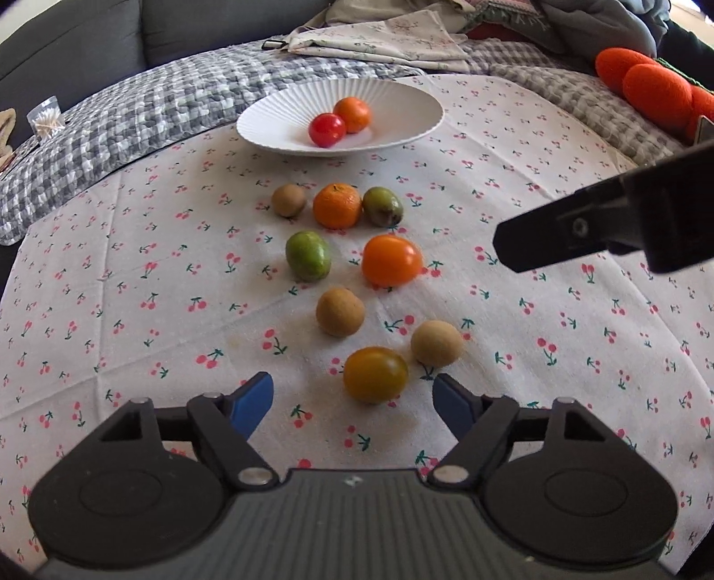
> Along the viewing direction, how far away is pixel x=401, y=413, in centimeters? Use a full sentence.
By my estimate, pixel x=401, y=413 is 16.5 centimetres from the camera.
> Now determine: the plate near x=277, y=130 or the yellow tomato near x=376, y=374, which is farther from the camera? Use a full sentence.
Between the plate near x=277, y=130 and the yellow tomato near x=376, y=374, the more distant from the lens is the plate.
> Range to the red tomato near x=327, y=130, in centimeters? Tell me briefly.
The depth of the red tomato near x=327, y=130 is 30.0 centimetres.
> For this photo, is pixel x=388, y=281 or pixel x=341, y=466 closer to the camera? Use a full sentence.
Between pixel x=388, y=281 and pixel x=341, y=466, the one more in the foreground is pixel x=341, y=466.
